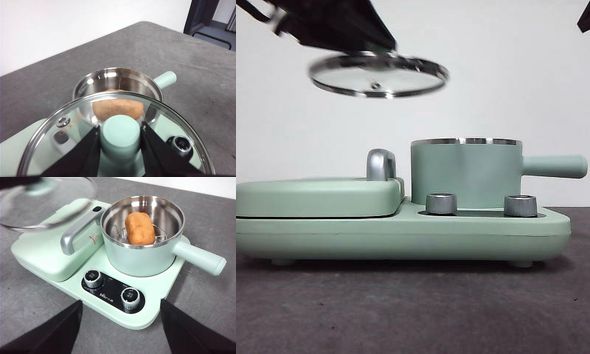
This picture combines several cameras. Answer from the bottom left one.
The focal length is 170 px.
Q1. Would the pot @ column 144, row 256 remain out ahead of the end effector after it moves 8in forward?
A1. No

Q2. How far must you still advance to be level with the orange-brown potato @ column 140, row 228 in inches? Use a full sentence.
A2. Measured along the approach axis, the fingertips are short of the orange-brown potato @ column 140, row 228 by 8.1in.

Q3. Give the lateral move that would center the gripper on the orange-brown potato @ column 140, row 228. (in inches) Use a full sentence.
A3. Lining my fingers up with the orange-brown potato @ column 140, row 228 takes a sideways move of 1.4in right.

